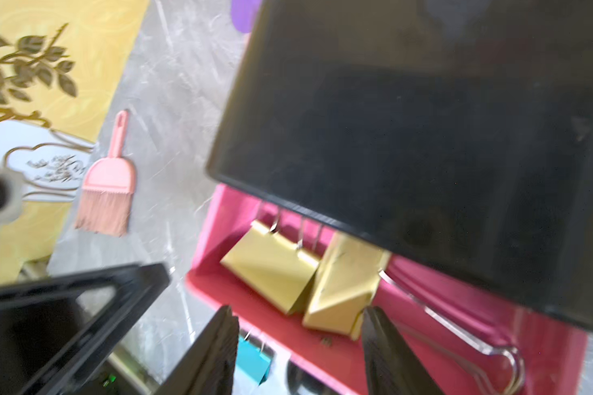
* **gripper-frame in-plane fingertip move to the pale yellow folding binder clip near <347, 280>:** Right: 27 mm / down: 26 mm.
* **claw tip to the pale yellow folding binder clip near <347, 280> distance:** 54 mm.
